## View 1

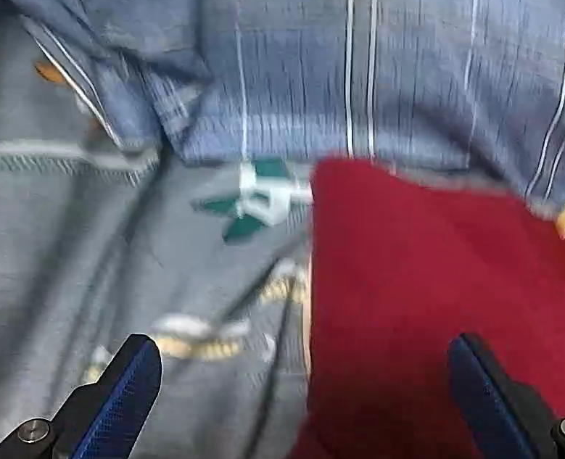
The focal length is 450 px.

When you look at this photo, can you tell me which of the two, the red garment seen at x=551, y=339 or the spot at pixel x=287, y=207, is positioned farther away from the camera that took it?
The spot at pixel x=287, y=207
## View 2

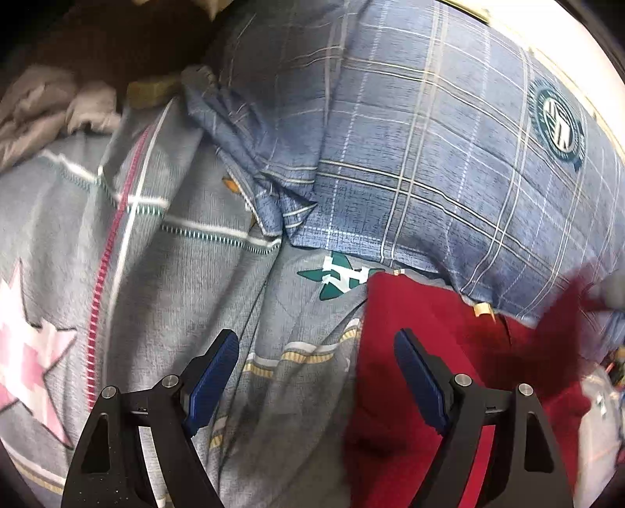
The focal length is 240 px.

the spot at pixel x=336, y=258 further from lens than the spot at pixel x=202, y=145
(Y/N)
Y
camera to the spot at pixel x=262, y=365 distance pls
17.2 centimeters
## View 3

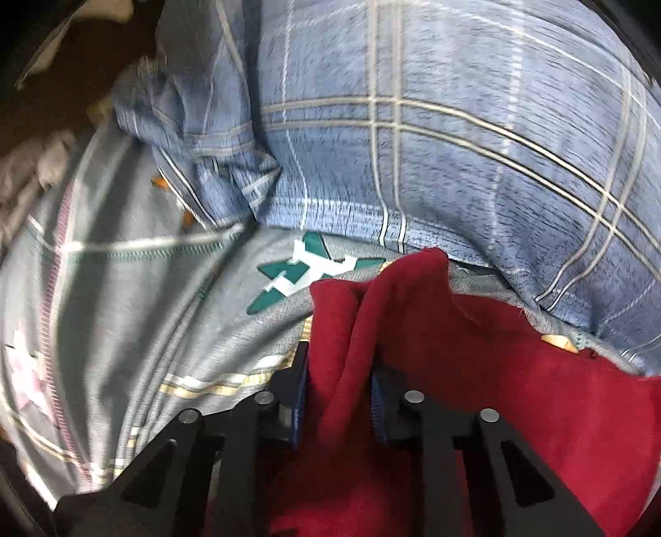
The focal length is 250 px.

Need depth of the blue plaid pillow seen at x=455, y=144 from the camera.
11.1 centimeters
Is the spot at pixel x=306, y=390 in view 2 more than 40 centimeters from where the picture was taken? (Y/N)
N
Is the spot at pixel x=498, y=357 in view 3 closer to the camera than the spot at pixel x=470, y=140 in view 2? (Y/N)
Y
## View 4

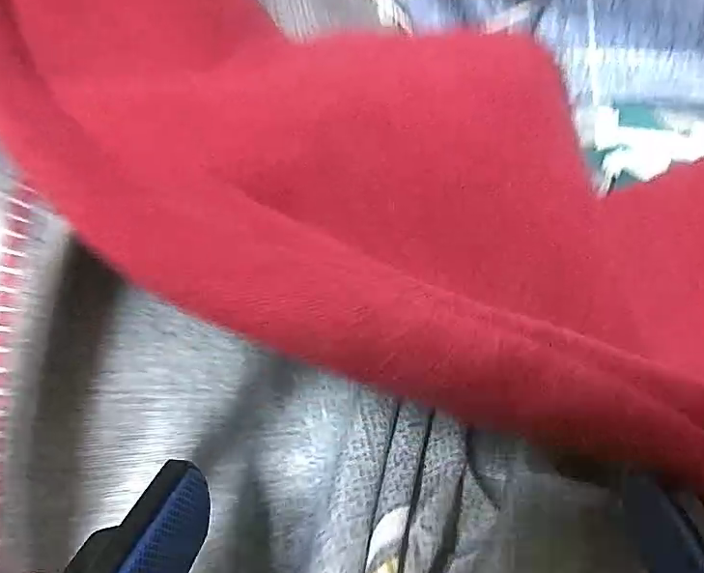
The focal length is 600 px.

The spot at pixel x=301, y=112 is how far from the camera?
13.1 centimeters
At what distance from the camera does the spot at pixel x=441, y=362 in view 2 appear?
8.2 centimeters
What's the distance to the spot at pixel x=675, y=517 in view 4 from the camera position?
8.3 centimeters
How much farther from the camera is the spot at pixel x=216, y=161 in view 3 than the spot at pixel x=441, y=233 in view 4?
5.7 centimeters
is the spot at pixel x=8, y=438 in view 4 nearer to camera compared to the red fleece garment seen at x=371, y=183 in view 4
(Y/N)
Y
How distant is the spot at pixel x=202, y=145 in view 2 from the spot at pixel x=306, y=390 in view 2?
24.4 centimeters
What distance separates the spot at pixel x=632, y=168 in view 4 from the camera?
22.6 centimeters
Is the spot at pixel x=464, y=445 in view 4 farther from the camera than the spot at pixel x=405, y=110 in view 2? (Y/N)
N
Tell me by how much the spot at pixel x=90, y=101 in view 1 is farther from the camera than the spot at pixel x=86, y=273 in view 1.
3.5 centimeters
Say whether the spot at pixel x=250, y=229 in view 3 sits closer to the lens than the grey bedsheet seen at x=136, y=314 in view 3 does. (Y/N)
N
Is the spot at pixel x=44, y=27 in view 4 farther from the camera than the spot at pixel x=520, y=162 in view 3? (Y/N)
Y
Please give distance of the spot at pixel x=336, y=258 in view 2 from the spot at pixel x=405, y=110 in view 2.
20.3 centimeters
